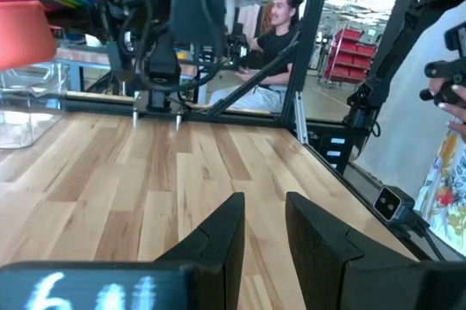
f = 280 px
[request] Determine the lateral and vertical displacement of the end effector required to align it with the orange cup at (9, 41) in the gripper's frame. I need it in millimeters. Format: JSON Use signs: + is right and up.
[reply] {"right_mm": -237, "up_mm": 70}
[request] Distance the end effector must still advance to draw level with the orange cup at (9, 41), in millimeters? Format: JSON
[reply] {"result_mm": 194}
